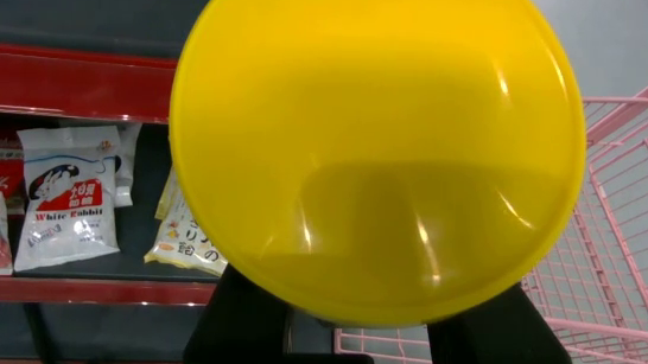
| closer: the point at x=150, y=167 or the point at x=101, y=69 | The point at x=101, y=69. |
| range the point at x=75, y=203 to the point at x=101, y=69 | 44cm. |
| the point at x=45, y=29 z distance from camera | 22cm. |
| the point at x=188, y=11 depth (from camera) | 25cm. |
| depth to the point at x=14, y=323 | 87cm. |
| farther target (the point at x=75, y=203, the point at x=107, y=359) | The point at x=107, y=359. |
